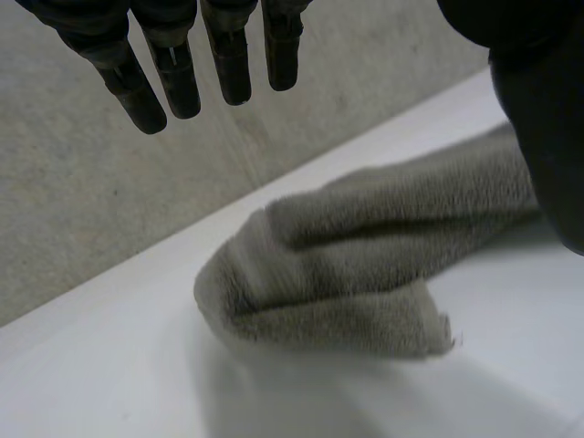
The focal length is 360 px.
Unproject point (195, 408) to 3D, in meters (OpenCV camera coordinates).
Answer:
(-0.054, 0.104, 0.198)

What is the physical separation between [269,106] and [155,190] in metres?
0.236

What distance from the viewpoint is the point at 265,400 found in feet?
0.601

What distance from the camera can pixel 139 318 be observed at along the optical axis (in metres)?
0.333

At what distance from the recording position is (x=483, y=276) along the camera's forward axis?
200 mm

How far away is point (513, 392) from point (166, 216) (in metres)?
0.532

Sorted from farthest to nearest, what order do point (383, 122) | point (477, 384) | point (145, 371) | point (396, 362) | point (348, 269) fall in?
1. point (383, 122)
2. point (145, 371)
3. point (348, 269)
4. point (396, 362)
5. point (477, 384)

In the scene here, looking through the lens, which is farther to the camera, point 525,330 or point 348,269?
point 348,269

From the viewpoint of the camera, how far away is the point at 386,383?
16.4 cm

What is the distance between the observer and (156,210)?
0.571 meters

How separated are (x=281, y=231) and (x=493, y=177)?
131 mm

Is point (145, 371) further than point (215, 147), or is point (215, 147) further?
point (215, 147)

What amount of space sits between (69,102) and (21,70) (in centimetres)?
6.3

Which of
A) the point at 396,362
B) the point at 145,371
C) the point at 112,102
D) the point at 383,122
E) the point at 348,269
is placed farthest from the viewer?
the point at 383,122

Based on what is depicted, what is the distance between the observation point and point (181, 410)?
20.1 centimetres

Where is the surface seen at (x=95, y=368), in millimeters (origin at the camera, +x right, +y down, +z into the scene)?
(-157, 117, 283)

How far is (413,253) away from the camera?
0.212 meters

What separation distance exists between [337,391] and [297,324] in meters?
0.040

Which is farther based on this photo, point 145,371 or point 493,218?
point 145,371

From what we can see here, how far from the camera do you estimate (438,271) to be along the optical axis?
21.6 cm

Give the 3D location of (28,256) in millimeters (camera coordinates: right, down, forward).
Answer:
(-381, 50, 512)

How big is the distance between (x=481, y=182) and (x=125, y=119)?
1.639ft

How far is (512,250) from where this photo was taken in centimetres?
21.0
